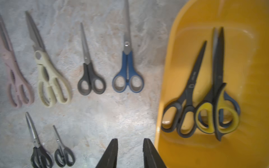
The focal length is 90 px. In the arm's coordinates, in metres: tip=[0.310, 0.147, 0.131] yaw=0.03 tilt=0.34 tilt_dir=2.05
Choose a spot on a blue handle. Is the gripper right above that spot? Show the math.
Blue handle: pixel (234, 102)
Spot straight below the gripper: (140, 101)
Offset right in the image ≈ 0.175 m
Offset up in the image ≈ 0.012 m
Image right, in the arm's axes = (cos(yaw), sin(yaw)) = (cos(0.03), sin(0.03)) = (1.000, 0.030)
Image up, in the arm's axes = (-sin(yaw), cos(yaw)) = (-0.030, 1.000)
Move = offset right × image right + offset up × image up = 0.175 × (1.000, 0.030) + 0.012 × (-0.030, 1.000) = (0.175, 0.017) m
New position = tip + move = (0.310, 0.147) + (0.175, 0.017) = (0.485, 0.164) m
Length of the move = √(0.175² + 0.017²) = 0.176 m
Lined up (within 0.02 m)? 0.176 ≥ 0.02, so no
